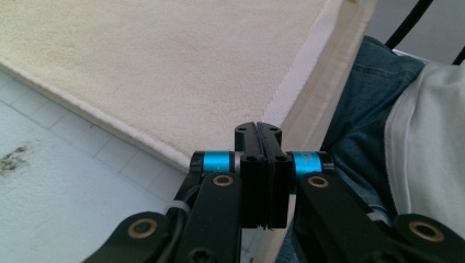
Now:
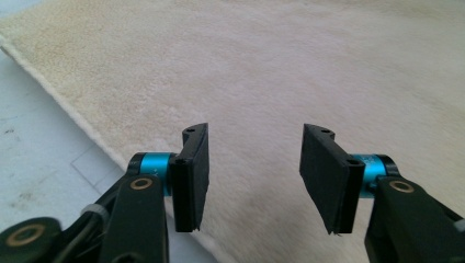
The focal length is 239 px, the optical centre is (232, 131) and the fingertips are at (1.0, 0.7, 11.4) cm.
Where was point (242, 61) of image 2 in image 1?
[129, 14]
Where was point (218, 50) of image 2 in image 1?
[111, 9]
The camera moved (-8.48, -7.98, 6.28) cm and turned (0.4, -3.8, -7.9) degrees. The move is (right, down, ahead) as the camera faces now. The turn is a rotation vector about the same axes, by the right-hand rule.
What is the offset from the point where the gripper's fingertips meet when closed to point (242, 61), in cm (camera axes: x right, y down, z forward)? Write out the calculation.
In image 1: (129, 14)
Lens distortion: small
Without the rotation = (129, 14) rotated by (-0.4, 3.8, 7.9) degrees = (164, 7)
Disparity in x = 164 - 242 = -78 px
Pixels from centre = 164 - 232 = -68 px
Depth = (focal length · move right - pixels from centre · move ahead) / disparity = (239 · (-8.48) - (-68) · 6.28) / (-78) = (-2026.72 - (-427.04)) / (-78) = -1599.68 / (-78) = 20.5 cm
Right of the camera = (x - centre x) · depth / focal length = (242 - 232) · 20.5 / 239 = 0.9 cm
Down from the camera = (y - centre y) · depth / focal length = (61 - 131) · 20.5 / 239 = -6.0 cm
From the fingertips = (right, down, depth) - fingertips = (0.9, -6.0, 20.5) - (1.0, 0.7, 11.4) = (-0.1, -6.7, 9.1) cm
Between the fingers? no
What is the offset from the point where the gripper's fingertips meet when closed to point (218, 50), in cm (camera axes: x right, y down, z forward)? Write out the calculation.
In image 1: (111, 9)
Lens distortion: small
Without the rotation = (111, 9) rotated by (-0.4, 3.8, 7.9) degrees = (148, 1)
Disparity in x = 148 - 218 = -70 px
Pixels from centre = 148 - 232 = -84 px
Depth = (focal length · move right - pixels from centre · move ahead) / disparity = (239 · (-8.48) - (-84) · 6.28) / (-70) = (-2026.72 - (-527.52)) / (-70) = -1499.2 / (-70) = 21.4 cm
Right of the camera = (x - centre x) · depth / focal length = (218 - 232) · 21.4 / 239 = -1.3 cm
Down from the camera = (y - centre y) · depth / focal length = (50 - 131) · 21.4 / 239 = -7.3 cm
From the fingertips = (right, down, depth) - fingertips = (-1.3, -7.3, 21.4) - (1.0, 0.7, 11.4) = (-2.3, -8.0, 10.0) cm
Between the fingers? no
